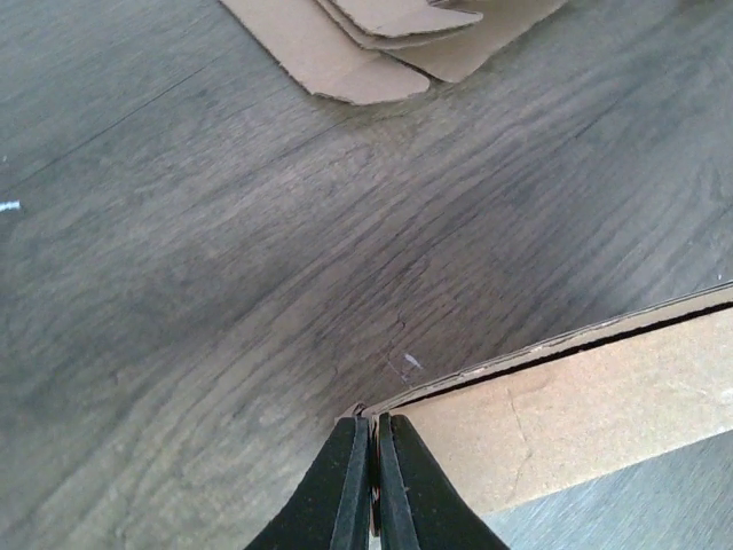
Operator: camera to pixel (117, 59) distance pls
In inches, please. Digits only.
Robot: 10.6
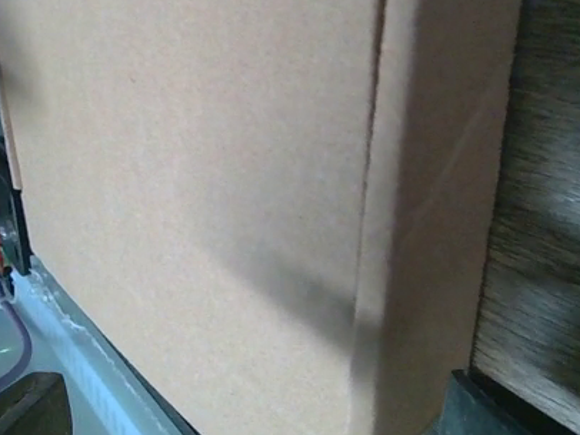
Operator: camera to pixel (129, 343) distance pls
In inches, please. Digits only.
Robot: 7.3
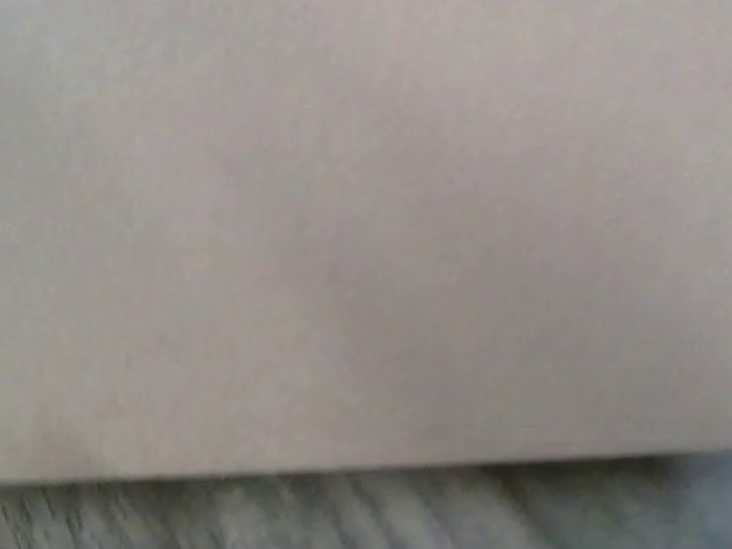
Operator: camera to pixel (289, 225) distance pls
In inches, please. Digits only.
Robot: 5.7
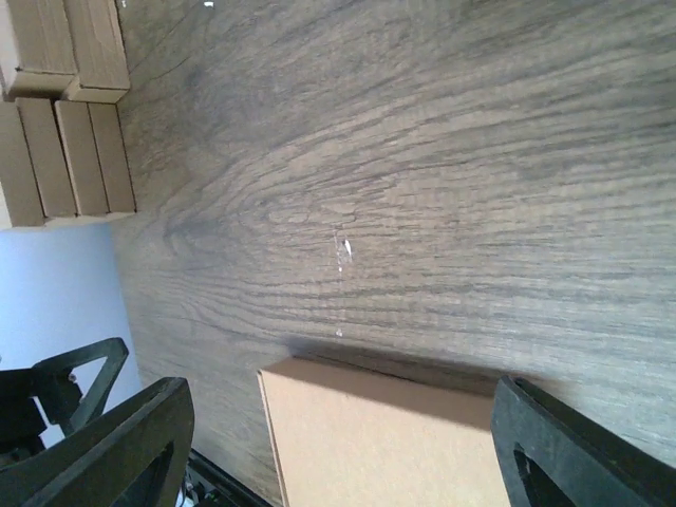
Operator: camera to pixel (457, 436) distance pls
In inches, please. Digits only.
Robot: 7.8
